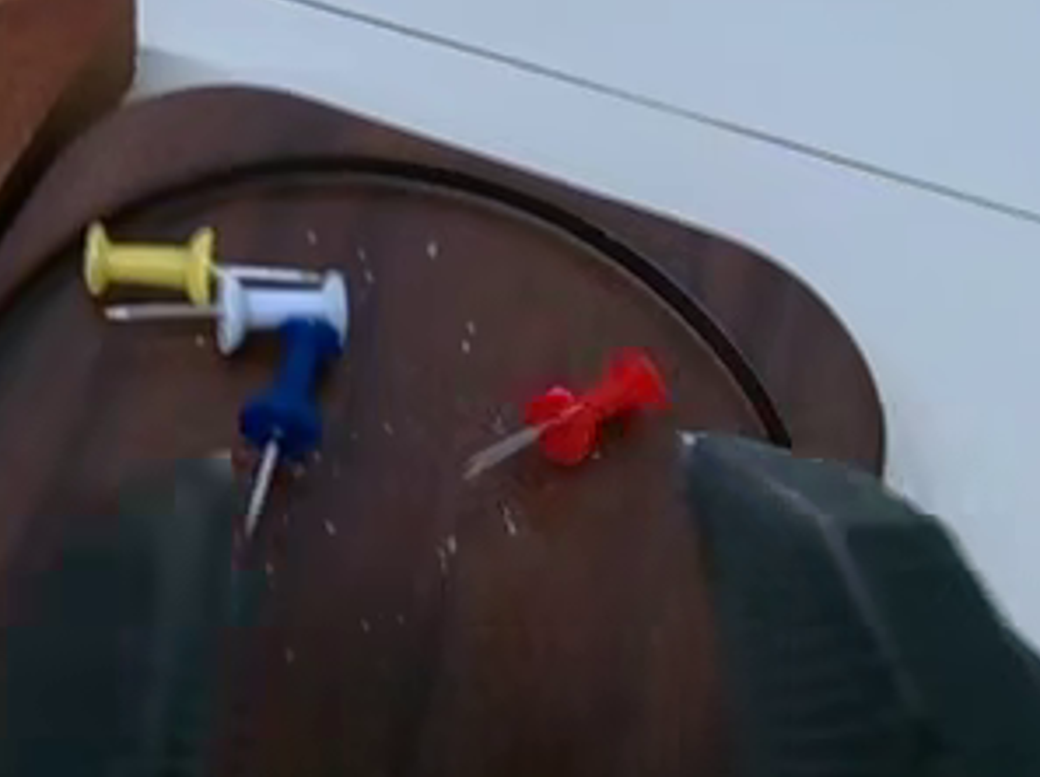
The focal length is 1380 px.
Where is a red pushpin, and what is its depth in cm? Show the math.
Location: (565, 418)
Edge pixels: (463, 476), (660, 377)
Span in pixels = √((660 − 463)² + (476 − 377)²) = 220 px
True span ≈ 2.3 cm
Depth = focal length × true span / span in pixels = 1380 × 2.3 / 220 = 14.4 cm
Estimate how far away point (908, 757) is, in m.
0.065
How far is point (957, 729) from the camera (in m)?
0.065
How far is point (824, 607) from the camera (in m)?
0.074
